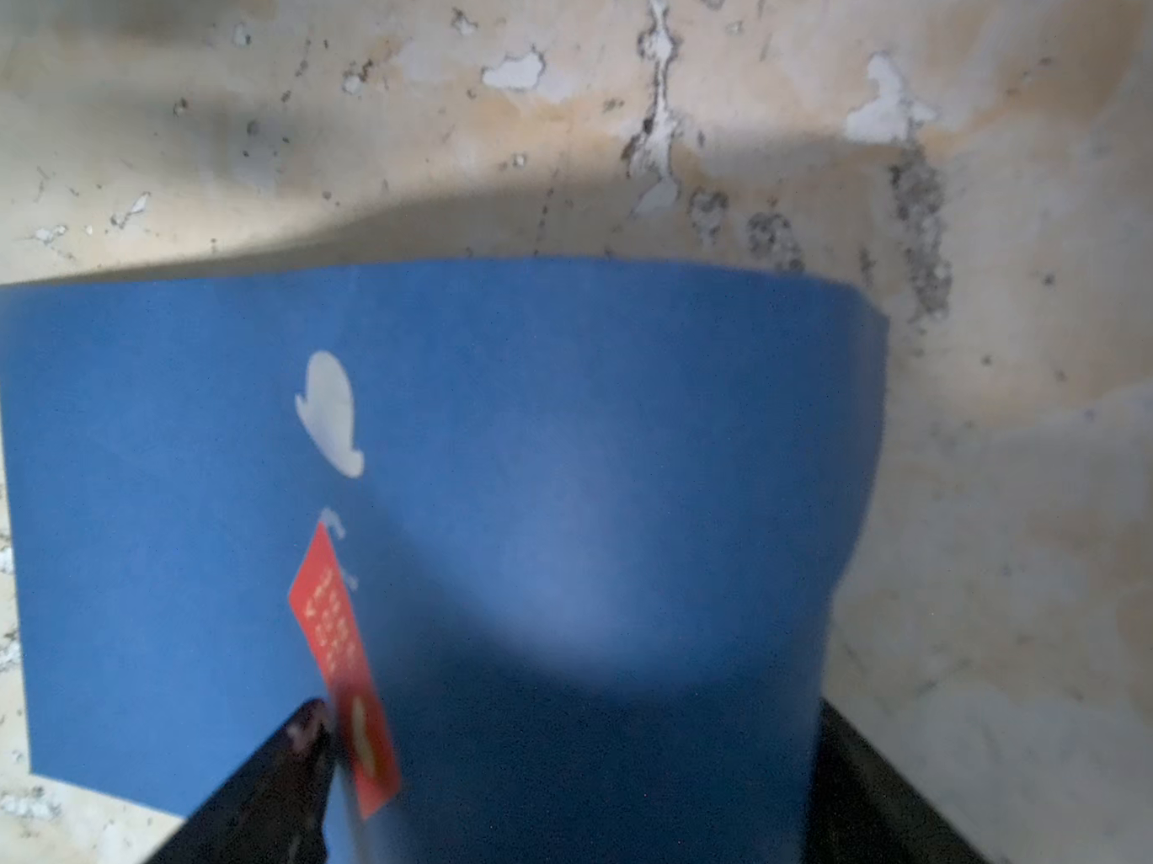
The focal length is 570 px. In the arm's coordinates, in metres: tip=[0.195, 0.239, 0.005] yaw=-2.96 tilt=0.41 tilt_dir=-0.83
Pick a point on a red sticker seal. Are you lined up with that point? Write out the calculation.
Red sticker seal: pixel (344, 658)
Spot straight below the gripper: (550, 714)
Gap right in the picture ≈ -0.025 m
Gap up in the picture ≈ 0.019 m
Picture right, in the arm's axes = (cos(yaw), sin(yaw)) = (cos(-2.96), sin(-2.96)) = (-0.984, -0.181)
Picture up, in the arm's axes = (-sin(yaw), cos(yaw)) = (0.181, -0.984)
Move = gap right · picture right + gap up · picture up = -0.025 · (-0.984, -0.181) + 0.019 · (0.181, -0.984) = (0.028, -0.014) m
Target = tip + move = (0.195, 0.239) + (0.028, -0.014) = (0.223, 0.225) m
Distance to move = √(0.028² + (-0.014)²) = 0.031 m
Lined up (within 0.02 m)? 0.031 ≥ 0.02, so no
